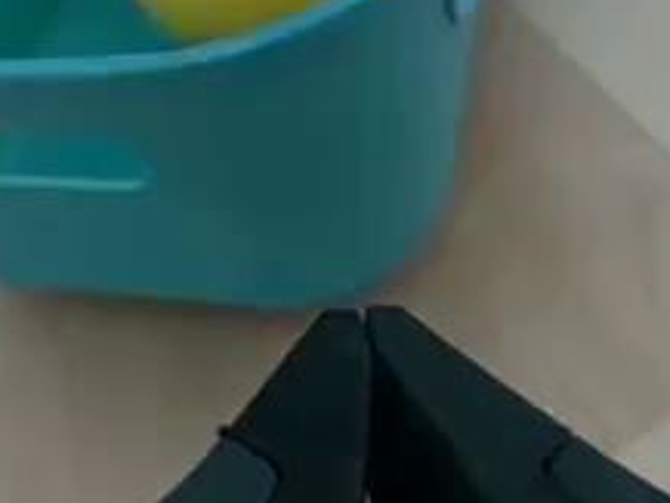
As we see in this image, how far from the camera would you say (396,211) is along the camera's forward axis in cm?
13.7

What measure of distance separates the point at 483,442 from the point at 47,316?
108mm

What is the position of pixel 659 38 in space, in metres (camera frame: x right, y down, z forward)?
(0.056, -0.037, 0.177)

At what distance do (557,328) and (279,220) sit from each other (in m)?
0.046

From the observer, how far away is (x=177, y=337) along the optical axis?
0.159 meters

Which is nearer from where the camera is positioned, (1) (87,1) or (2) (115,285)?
(2) (115,285)

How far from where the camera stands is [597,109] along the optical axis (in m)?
0.170

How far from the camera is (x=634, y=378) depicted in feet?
0.463

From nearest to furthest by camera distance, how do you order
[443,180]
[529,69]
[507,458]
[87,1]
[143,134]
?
[507,458] → [143,134] → [443,180] → [529,69] → [87,1]

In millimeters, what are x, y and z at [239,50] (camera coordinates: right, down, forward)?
(-10, -21, 103)

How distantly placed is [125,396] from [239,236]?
3.9cm

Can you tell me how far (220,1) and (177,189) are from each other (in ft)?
0.141

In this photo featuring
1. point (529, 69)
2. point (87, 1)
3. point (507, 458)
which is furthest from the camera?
point (87, 1)

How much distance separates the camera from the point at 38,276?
154 mm

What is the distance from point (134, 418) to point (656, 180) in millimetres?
88

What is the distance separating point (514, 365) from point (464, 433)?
0.232 feet

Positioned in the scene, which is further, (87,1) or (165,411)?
(87,1)

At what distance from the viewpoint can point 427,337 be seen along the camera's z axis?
99mm

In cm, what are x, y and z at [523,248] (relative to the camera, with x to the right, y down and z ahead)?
(2.9, -0.1, 15.7)

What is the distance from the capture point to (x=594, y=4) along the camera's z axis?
0.185 metres

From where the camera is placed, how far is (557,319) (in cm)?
14.8

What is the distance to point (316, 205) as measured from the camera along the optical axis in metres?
0.128
